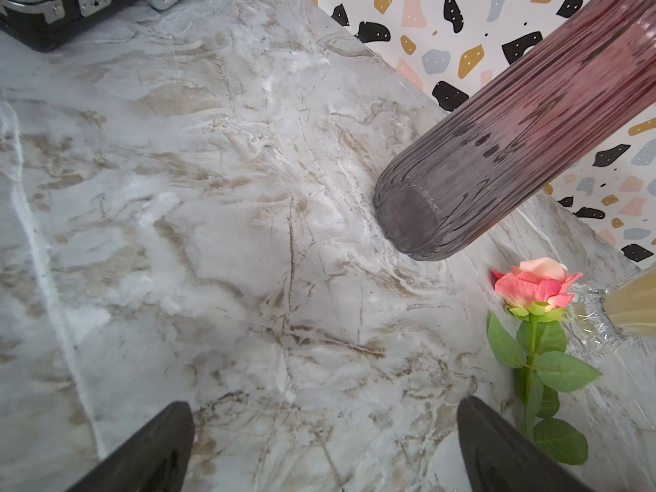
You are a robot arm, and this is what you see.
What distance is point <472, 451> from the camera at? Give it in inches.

I'd estimate 3.3 in.

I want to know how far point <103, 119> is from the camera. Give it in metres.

Looks like 0.187 m.

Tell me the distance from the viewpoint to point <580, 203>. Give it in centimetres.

52.6 cm.

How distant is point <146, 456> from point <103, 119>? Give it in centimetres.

About 20.4 cm.

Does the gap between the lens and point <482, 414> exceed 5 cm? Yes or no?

Yes.

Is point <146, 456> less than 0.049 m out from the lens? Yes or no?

No.

